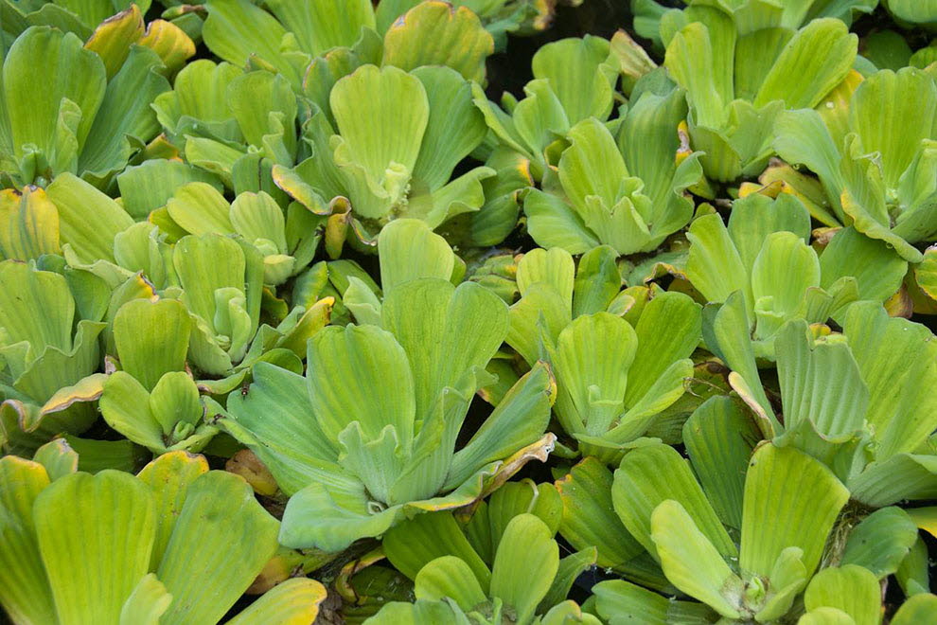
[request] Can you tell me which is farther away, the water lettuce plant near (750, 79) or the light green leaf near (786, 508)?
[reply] The water lettuce plant is deeper.
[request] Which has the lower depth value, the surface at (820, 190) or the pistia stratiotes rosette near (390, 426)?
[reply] I'd say the pistia stratiotes rosette near (390, 426).
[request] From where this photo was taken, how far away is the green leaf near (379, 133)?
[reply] 86.6 centimetres, roughly.
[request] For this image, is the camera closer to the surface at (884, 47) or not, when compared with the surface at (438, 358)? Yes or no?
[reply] no
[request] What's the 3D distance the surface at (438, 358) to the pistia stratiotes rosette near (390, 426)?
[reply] approx 5.3 centimetres
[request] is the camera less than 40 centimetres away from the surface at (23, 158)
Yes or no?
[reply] no
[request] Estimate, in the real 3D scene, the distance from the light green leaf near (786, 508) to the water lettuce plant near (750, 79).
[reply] Around 34.0 centimetres.
